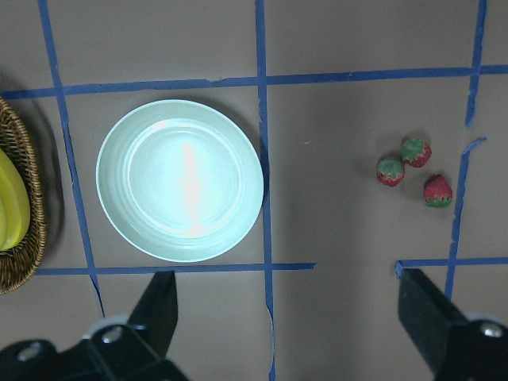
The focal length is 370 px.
claw tip to the mint-green plate seen at x=178, y=176 distance (centimeters): 32.1
